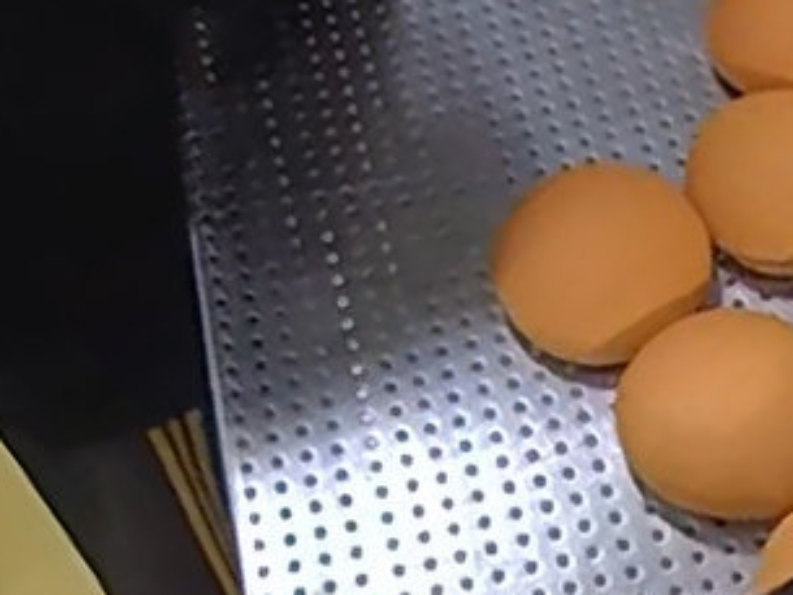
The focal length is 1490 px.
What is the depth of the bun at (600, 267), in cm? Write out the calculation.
Edge pixels: (489, 267), (713, 267)
Real span ≈ 10.7 cm
Span in pixels = 713 − 489 = 224 px
Distance from the camera = focal length × real span / span in pixels = 1490 × 10.7 / 224 = 71.2 cm
